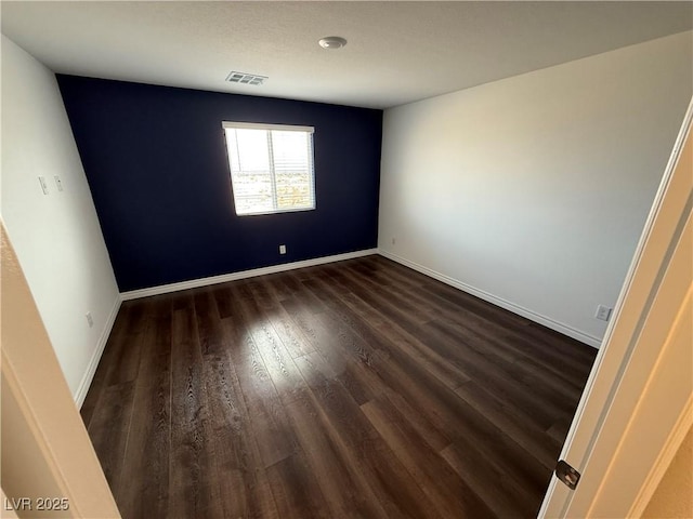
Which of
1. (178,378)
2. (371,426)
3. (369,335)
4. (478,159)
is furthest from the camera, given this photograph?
(478,159)

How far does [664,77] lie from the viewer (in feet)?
6.15

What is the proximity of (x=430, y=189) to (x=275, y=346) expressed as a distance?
275cm

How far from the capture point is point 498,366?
7.29ft

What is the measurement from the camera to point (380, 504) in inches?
51.5

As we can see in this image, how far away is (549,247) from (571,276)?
12.2 inches

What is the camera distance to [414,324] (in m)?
2.78

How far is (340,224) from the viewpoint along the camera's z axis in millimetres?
4488

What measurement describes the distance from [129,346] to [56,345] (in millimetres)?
828

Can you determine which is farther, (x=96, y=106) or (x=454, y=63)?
(x=96, y=106)

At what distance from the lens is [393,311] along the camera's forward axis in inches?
119

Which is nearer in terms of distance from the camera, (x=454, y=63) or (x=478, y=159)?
(x=454, y=63)

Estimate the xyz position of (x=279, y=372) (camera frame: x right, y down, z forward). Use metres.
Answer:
(-0.50, 0.85, 2.14)

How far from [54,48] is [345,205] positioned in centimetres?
326

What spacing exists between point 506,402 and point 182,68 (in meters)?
3.59

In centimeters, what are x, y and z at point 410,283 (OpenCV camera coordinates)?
(85, 32, 374)

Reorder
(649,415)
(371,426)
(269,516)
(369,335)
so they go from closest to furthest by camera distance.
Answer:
1. (649,415)
2. (269,516)
3. (371,426)
4. (369,335)

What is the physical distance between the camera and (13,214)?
4.95ft

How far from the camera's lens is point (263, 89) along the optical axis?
10.2 ft

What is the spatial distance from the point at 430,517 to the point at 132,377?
214 cm

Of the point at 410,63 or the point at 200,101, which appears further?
the point at 200,101

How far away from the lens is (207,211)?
346 cm

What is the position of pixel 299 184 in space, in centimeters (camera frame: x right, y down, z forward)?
(-66, -106, 400)
